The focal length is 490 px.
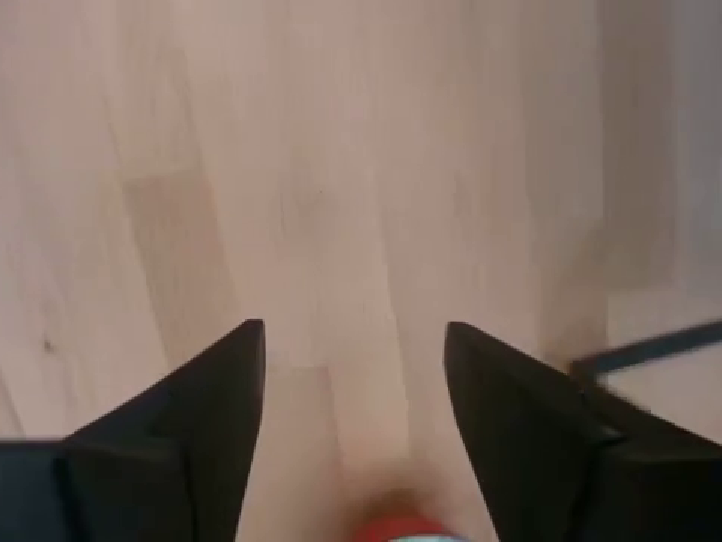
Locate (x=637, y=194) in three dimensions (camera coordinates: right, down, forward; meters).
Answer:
(0.175, -0.048, 0.328)

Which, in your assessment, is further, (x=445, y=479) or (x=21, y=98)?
(x=445, y=479)

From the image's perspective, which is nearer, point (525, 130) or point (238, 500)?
point (238, 500)

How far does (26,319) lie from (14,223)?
56mm

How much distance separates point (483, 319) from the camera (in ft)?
1.07

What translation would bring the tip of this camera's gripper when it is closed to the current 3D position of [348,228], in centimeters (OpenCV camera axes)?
(-0.8, -4.4, 18.4)

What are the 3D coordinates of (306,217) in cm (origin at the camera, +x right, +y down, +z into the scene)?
(-3.3, -3.1, 28.6)

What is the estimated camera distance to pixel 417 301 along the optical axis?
313 mm

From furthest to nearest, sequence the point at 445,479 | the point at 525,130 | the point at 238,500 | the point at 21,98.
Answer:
the point at 445,479 → the point at 525,130 → the point at 21,98 → the point at 238,500

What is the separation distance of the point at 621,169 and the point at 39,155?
1.133 ft

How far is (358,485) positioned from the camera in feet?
1.10

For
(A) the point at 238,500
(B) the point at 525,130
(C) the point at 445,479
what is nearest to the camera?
(A) the point at 238,500

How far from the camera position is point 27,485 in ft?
0.10

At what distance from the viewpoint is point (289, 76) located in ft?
0.88

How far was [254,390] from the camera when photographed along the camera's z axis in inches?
3.58

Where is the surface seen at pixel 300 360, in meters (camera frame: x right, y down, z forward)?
(-0.039, 0.056, 0.304)

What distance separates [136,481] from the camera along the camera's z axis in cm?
4.3

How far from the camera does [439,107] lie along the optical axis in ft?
0.95

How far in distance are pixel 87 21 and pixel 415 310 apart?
0.25 meters

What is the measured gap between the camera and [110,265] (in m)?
0.27

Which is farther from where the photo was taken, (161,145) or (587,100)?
(587,100)

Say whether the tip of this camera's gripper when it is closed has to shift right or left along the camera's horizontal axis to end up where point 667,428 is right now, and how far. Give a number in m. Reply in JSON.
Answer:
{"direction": "right", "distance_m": 0.041}

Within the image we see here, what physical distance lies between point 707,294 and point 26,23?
1.478 feet

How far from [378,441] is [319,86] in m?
0.23

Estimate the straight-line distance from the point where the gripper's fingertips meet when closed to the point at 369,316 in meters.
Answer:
0.20

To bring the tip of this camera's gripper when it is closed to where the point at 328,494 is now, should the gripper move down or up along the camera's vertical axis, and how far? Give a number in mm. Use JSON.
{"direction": "down", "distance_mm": 135}

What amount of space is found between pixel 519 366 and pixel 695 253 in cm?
32.8
